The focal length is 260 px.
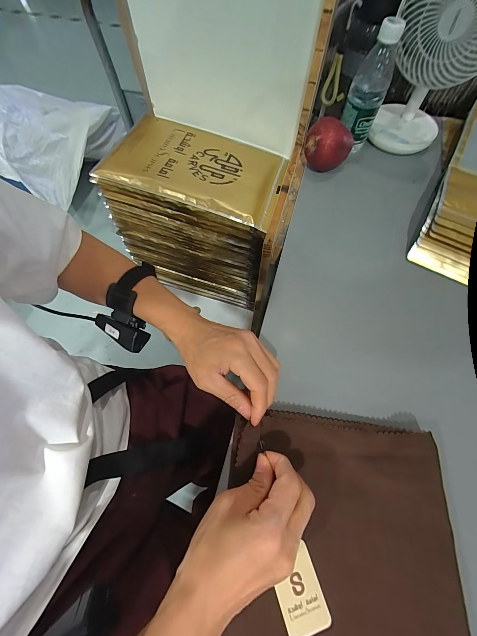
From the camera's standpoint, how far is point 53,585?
29.1 centimetres

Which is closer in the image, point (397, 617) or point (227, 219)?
point (397, 617)

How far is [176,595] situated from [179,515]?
0.848 feet

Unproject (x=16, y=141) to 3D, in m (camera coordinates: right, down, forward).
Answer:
(-0.843, -0.670, 1.004)

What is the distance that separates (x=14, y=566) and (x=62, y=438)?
10.5 centimetres

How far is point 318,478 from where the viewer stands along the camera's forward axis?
284 mm

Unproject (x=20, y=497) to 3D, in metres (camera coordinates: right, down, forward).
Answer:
(-0.207, 0.170, 0.251)

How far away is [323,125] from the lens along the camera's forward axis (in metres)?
0.45

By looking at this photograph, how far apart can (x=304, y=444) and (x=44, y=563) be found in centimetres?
27.6

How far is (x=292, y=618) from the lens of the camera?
23.6 cm

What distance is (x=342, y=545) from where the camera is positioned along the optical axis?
25.6cm

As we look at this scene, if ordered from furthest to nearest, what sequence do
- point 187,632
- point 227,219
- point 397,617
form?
point 227,219
point 397,617
point 187,632

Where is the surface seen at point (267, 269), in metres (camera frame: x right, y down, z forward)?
(0.052, -0.088, 0.481)

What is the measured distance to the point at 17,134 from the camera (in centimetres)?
101.9

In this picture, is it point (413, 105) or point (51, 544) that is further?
point (413, 105)

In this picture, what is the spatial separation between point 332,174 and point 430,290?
273mm

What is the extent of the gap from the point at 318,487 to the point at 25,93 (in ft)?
6.14

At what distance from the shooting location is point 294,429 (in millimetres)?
299

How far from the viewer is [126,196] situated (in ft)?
1.74

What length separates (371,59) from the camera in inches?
16.83

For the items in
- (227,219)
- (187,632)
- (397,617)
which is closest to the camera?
(187,632)
